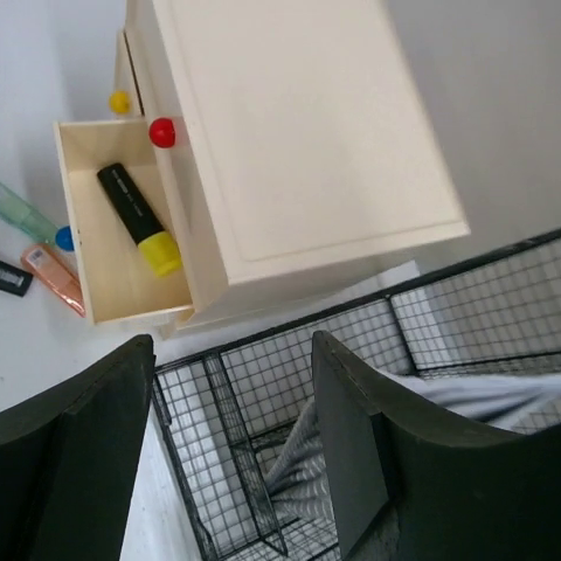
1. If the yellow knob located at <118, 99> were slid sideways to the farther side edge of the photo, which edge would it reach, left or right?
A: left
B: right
B
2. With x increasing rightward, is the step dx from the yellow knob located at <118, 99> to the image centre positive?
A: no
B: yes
B
